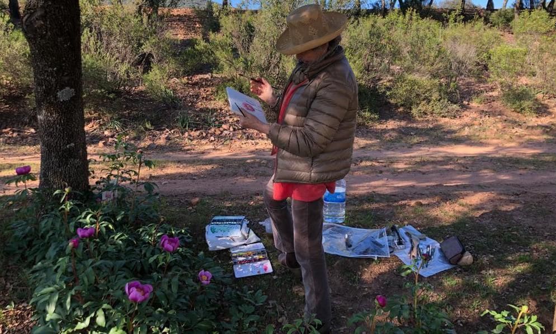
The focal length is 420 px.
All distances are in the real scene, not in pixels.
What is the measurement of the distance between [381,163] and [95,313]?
5832 mm

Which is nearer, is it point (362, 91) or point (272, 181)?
point (272, 181)

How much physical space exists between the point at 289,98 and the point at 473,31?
14.3 m

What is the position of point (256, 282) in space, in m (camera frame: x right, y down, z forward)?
(-0.16, 0.86, 3.10)

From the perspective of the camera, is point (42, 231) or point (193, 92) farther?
point (193, 92)

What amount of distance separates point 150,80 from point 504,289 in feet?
30.4

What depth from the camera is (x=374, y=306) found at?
9.49 feet

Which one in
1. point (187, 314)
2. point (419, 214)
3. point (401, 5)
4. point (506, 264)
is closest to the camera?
point (187, 314)

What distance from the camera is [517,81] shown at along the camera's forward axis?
1193 centimetres

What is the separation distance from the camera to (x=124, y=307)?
2094 millimetres

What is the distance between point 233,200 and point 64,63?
2.27 meters

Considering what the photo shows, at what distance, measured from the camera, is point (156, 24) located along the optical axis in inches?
465

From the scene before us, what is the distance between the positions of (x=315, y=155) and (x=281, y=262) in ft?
4.08

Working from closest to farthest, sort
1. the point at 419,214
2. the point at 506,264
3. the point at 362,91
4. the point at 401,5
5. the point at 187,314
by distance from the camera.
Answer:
the point at 187,314, the point at 506,264, the point at 419,214, the point at 362,91, the point at 401,5

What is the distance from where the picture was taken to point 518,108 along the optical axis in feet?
36.0

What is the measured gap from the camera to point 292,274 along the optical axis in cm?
314

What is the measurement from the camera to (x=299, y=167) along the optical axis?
2291 mm

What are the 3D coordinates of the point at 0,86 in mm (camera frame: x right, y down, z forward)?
(-6328, -1826, 9547)

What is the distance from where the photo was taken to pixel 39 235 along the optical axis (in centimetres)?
285

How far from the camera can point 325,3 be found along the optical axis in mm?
11094

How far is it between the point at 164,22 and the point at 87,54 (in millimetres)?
3176

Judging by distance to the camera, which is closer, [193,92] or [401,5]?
[193,92]

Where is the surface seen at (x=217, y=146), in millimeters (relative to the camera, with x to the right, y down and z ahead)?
(-1219, -416, 8398)
